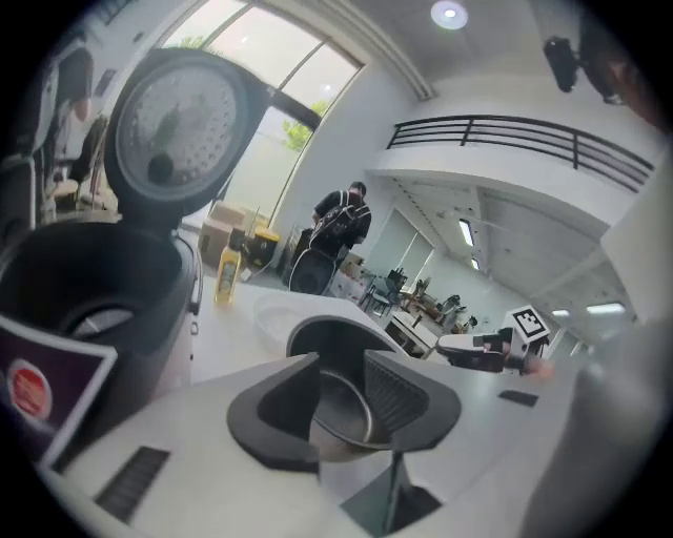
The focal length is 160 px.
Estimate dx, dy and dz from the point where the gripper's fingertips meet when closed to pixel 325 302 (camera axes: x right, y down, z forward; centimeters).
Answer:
(-7.1, 7.7, 57.7)

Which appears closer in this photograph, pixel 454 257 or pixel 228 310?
pixel 228 310

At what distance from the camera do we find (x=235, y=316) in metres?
0.348

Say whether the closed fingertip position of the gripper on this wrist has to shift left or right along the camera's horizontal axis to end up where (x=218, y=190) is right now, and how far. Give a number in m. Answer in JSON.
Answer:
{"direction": "left", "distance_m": 0.204}

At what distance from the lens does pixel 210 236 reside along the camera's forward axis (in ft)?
5.374

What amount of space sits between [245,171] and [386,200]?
289.3 centimetres

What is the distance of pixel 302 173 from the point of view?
2.342 meters

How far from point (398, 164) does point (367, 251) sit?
2.057 metres

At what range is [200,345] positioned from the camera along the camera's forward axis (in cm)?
23.0

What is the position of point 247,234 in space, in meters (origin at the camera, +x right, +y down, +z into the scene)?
(-1.486, -0.610, 2.312)

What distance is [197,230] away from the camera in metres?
2.101

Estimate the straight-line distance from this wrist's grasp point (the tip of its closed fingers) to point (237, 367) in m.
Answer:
0.266

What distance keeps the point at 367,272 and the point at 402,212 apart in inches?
72.98

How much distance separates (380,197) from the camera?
10.651ft

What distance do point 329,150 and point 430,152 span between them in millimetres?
1627

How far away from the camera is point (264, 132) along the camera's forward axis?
76.99 inches

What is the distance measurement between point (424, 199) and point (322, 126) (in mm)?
2554

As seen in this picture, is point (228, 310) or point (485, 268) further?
point (485, 268)

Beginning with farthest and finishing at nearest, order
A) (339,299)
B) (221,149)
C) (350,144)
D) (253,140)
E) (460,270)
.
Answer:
(460,270), (350,144), (253,140), (339,299), (221,149)

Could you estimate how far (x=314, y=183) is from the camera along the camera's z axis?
2.503 meters

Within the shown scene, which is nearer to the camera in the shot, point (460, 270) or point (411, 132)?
point (411, 132)

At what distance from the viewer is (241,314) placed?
36.7 cm

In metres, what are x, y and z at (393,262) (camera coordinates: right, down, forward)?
(1.590, -0.308, 4.537)

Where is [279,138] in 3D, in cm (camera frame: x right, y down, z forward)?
(-102.5, -227.8, 210.8)

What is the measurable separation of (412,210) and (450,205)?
132.1 cm

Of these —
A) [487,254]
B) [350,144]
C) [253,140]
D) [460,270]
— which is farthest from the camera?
[460,270]

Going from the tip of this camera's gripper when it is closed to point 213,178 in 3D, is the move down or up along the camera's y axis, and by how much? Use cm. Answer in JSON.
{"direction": "up", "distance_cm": 20.2}
